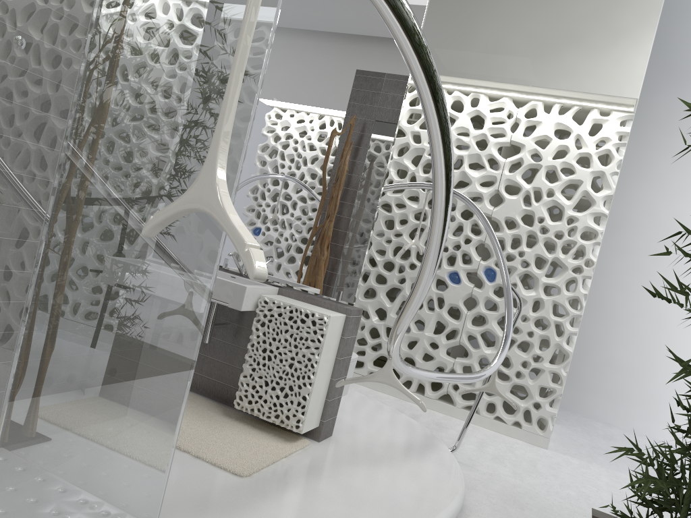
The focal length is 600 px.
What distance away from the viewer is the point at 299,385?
376 cm

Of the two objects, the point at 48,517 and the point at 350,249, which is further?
the point at 350,249

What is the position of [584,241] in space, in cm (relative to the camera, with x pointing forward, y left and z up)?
(542, -217, 16)

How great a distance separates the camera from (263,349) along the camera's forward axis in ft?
12.4

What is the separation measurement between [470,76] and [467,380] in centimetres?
310

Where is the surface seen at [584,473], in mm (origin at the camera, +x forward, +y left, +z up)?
(4936, -1968, -1773)

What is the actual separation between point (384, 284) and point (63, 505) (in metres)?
4.51

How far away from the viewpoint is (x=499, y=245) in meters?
4.67

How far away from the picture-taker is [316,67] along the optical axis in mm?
4003

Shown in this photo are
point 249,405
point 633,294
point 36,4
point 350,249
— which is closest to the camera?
point 36,4

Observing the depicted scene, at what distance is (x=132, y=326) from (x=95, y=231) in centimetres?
37

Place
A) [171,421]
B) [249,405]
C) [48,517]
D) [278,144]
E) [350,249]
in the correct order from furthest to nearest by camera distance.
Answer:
1. [278,144]
2. [350,249]
3. [249,405]
4. [171,421]
5. [48,517]

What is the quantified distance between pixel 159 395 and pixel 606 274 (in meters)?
6.56

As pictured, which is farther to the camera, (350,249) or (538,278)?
(538,278)

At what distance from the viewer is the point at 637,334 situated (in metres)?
7.22

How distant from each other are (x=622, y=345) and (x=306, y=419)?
5.23 metres

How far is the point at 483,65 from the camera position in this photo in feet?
17.9

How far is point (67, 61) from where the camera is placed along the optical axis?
5.07 feet

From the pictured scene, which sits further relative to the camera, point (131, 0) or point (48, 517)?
point (48, 517)

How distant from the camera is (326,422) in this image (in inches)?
146

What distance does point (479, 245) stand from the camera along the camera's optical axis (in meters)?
6.01

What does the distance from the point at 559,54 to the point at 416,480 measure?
12.5ft

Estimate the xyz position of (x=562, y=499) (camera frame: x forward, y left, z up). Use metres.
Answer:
(4.19, -1.52, -1.69)
